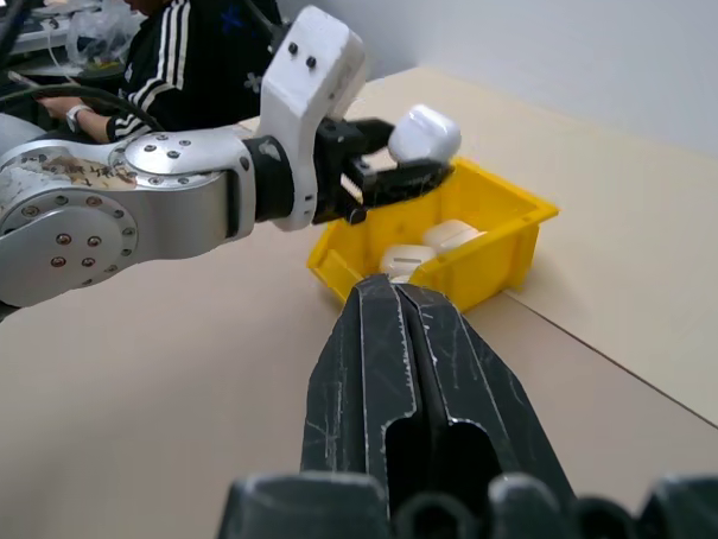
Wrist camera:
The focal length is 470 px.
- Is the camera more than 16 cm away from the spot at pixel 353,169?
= yes
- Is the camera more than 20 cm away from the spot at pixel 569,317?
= yes
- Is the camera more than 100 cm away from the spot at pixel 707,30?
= no
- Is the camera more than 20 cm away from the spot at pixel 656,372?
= yes
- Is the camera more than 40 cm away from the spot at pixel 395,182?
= no
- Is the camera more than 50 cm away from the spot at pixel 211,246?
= no
